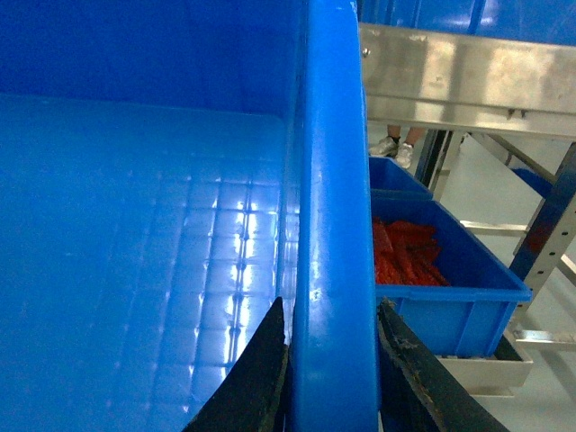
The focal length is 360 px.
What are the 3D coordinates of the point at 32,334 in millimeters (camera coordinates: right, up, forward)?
(-155, -66, 212)

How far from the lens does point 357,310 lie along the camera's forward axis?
0.076 meters

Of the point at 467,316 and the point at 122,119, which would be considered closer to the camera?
the point at 122,119

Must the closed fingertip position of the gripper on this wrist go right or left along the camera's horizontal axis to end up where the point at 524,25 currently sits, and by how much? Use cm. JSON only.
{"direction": "right", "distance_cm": 25.2}

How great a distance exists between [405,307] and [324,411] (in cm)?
68.4

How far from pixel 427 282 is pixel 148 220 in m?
0.772

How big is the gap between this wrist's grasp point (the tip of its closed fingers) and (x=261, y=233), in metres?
0.152

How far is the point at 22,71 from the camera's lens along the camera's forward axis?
0.264m

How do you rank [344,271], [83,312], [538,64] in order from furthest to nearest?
[538,64], [83,312], [344,271]

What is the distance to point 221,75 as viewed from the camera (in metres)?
0.260

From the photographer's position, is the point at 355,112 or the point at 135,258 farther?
the point at 135,258

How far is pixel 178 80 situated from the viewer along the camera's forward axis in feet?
0.859

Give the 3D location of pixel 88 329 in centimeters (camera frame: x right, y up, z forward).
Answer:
(-12.4, -6.4, 21.6)

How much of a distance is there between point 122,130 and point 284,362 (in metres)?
0.258

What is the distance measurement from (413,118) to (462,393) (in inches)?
16.12

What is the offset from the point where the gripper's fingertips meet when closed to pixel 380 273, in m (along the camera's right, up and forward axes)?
(0.195, -0.096, 0.759)

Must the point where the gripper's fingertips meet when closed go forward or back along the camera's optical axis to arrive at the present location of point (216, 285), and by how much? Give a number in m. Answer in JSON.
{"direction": "forward", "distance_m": 0.131}

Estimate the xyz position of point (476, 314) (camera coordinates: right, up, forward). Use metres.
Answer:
(0.365, -0.184, 0.720)

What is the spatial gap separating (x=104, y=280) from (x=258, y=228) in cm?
10.4

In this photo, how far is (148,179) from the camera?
259 mm

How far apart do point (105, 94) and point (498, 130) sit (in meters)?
0.434

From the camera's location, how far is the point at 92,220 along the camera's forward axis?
24.4cm

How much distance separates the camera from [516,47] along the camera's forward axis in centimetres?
39.5

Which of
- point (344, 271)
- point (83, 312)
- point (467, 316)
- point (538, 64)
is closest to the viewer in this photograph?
point (344, 271)

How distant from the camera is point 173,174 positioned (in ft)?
0.858

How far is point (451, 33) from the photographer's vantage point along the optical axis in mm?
389

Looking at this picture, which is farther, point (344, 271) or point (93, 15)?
point (93, 15)
